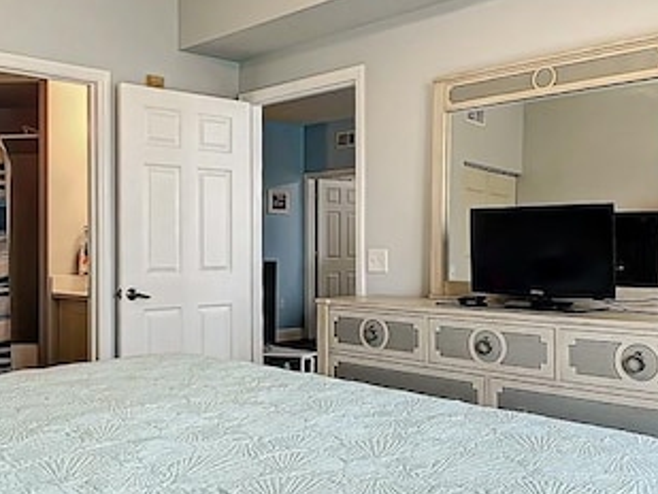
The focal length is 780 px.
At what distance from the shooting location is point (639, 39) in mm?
3022

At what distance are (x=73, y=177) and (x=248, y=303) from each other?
72.1 inches

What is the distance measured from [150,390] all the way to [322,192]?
639 centimetres

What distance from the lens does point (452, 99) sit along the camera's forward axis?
3.62 m

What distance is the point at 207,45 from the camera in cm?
434

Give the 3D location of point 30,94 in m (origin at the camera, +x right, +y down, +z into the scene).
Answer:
(-2.32, -1.18, 5.87)

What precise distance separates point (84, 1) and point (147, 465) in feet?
10.4

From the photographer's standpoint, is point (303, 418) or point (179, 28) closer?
point (303, 418)

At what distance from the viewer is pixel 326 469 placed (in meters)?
1.40

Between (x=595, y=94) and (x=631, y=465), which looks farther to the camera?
(x=595, y=94)

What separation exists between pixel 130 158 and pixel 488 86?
5.94 ft

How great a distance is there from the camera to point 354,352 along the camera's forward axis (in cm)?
349

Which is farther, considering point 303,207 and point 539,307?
point 303,207

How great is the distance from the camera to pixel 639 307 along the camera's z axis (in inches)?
119

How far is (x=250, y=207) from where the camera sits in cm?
454

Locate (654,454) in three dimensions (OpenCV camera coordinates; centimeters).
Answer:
(59, 38, 150)

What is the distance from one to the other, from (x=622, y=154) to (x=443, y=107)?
2.81ft

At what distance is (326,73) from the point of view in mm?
4206

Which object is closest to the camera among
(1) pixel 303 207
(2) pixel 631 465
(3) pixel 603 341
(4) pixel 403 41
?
(2) pixel 631 465

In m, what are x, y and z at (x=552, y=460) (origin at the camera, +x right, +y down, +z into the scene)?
(0.40, 0.38, 1.45)

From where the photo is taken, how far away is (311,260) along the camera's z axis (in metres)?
8.29

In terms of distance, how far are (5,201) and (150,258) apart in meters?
2.03

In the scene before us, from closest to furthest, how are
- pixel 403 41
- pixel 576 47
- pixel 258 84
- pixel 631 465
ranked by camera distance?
pixel 631 465 → pixel 576 47 → pixel 403 41 → pixel 258 84
